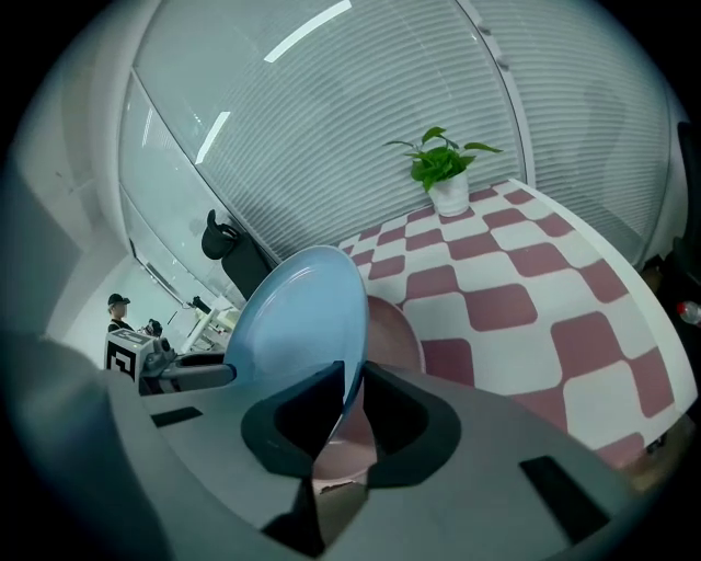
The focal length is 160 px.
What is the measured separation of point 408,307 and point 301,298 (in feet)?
0.528

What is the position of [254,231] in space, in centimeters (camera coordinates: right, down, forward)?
(-48.7, -24.5, 73.2)

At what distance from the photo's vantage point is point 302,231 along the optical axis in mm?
679

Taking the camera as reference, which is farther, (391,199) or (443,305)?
(391,199)

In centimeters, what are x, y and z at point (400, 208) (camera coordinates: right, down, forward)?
(16.0, -24.4, 51.9)

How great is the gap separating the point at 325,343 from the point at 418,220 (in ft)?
1.362

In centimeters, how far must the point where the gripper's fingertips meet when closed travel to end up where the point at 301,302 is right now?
11.2

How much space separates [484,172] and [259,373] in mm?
713

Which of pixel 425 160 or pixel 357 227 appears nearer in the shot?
pixel 425 160

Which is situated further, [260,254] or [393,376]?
[260,254]

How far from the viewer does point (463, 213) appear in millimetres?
339

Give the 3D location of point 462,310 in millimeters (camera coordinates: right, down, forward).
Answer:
(147, 40, 195)

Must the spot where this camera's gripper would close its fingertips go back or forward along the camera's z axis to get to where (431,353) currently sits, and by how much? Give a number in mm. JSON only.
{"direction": "forward", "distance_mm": 76}

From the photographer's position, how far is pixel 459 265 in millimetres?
248

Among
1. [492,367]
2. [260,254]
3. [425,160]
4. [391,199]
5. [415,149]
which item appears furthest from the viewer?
[260,254]

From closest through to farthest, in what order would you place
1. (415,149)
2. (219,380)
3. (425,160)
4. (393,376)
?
1. (393,376)
2. (219,380)
3. (425,160)
4. (415,149)

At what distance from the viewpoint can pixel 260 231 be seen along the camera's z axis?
728 millimetres

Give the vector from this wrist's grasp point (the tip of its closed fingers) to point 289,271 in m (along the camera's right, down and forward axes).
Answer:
(-0.084, -0.067, 0.122)

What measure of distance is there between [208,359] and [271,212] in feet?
2.033

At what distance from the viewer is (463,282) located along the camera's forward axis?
223 mm

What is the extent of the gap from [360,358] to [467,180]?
16.59 inches

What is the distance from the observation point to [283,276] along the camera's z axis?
237 mm

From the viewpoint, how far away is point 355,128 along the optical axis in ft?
1.238

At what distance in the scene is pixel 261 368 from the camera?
198 millimetres

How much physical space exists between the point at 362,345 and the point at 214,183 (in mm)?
934

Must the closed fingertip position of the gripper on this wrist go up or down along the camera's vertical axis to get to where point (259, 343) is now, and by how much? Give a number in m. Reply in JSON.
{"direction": "down", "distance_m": 0.043}

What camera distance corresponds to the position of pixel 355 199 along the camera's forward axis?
1.758ft
